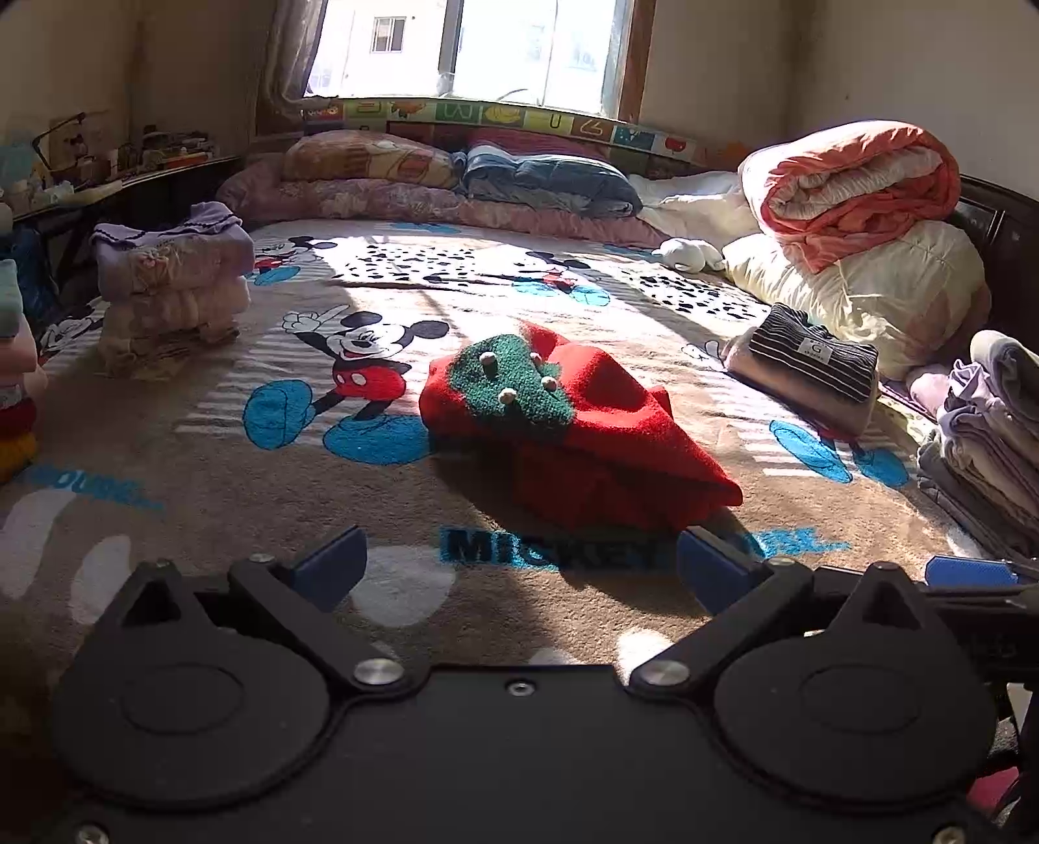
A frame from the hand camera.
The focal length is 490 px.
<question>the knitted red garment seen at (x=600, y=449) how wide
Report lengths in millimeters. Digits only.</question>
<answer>136</answer>
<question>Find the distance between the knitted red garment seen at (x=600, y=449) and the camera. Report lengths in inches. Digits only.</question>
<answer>14.2</answer>
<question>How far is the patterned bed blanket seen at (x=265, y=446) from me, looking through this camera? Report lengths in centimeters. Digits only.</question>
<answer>38.7</answer>
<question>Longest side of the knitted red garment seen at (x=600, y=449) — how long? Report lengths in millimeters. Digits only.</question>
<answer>249</answer>
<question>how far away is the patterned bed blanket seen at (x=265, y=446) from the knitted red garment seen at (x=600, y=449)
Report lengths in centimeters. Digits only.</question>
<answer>28.8</answer>
